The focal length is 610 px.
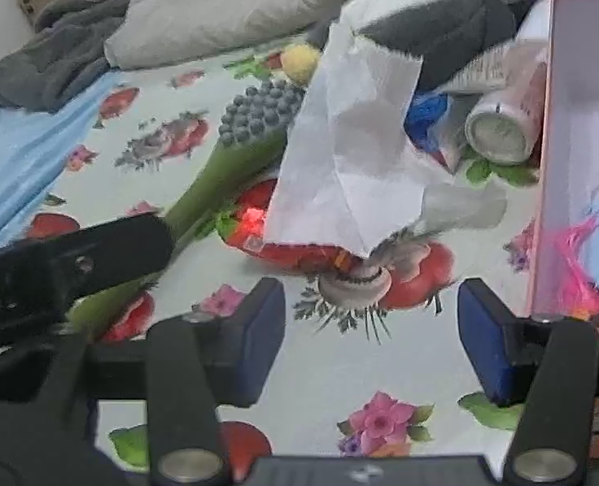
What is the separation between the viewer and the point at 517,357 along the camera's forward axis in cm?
9.4

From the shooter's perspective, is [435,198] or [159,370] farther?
[435,198]

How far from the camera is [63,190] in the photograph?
67.8cm

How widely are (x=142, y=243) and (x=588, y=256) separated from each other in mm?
312

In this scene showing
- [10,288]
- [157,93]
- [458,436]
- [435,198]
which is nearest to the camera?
[10,288]

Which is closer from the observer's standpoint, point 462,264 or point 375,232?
point 462,264

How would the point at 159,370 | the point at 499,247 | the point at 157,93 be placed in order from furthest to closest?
1. the point at 157,93
2. the point at 499,247
3. the point at 159,370

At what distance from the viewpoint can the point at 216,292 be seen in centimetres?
50.0

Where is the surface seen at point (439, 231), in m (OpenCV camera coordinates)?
(0.107, -0.008, 0.457)

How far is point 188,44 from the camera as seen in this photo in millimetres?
829

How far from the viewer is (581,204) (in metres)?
0.41

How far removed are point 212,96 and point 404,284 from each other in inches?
15.97

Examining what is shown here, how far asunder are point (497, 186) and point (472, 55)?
5.51 inches

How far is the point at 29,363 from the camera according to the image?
0.288 ft

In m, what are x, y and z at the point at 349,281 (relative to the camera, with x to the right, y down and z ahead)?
(0.037, 0.029, 0.456)

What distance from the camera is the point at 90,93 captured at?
89.8 centimetres

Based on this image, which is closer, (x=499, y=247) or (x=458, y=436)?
(x=458, y=436)

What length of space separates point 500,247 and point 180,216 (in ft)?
0.95

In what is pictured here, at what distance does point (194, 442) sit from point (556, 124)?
349 mm

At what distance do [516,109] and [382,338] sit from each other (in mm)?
206

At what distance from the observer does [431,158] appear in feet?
1.64

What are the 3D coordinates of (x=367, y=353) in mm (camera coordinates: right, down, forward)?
(44, 75, 402)

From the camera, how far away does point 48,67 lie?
3.256 feet
